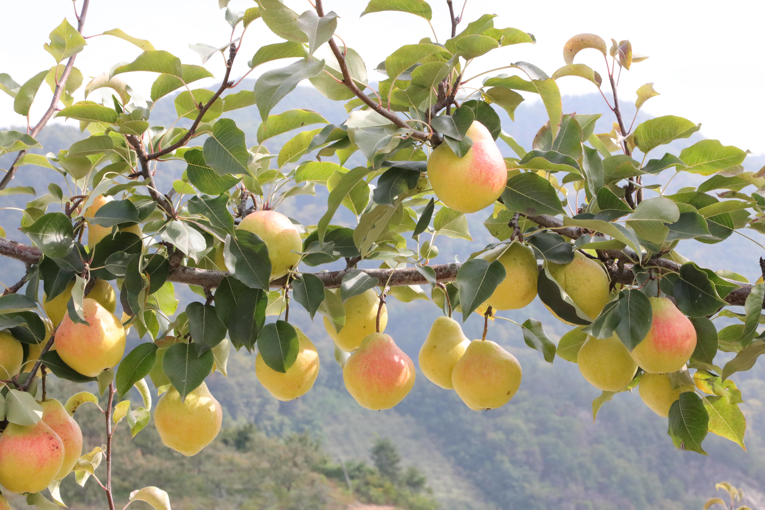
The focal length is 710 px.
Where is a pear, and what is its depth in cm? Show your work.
Location: (468, 173)
Edges: (444, 203), (493, 140)
Size in pixels = sqrt((493 - 444)^2 + (203 - 140)^2) = 80 px
Real size ≈ 8.0 cm
Distance = focal length * real size / size in pixels = 710 * 8.0 / 80 = 71.0 cm
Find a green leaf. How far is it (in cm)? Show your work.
Location: (340, 196)
Edges: (319, 240), (359, 167)
Size in pixels = sqrt((359 - 319)^2 + (240 - 167)^2) = 83 px
Real size ≈ 8.6 cm
Distance = focal length * real size / size in pixels = 710 * 8.6 / 83 = 73.6 cm
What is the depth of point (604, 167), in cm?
82.3
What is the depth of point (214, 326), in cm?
85.7
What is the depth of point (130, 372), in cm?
86.4
